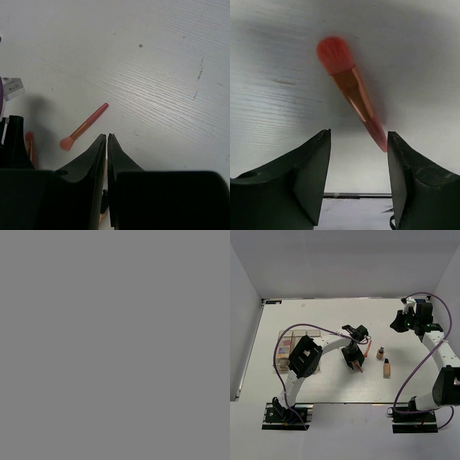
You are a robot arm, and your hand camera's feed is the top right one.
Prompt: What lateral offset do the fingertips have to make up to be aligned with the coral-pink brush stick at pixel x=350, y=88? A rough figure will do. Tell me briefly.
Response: Estimate: 3 mm left.

